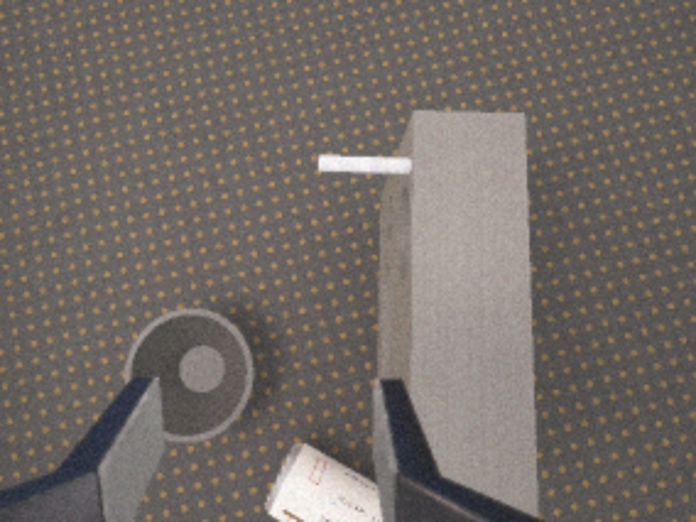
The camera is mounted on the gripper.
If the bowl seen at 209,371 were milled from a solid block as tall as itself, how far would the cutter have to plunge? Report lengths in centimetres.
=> 4 centimeters
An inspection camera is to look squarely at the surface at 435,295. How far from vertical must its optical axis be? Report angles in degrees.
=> 0°
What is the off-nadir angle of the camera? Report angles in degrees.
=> 7°
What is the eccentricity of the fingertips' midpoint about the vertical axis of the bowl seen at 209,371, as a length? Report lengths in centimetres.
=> 9 centimeters
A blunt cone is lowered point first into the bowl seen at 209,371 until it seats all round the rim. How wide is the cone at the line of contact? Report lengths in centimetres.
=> 9 centimeters
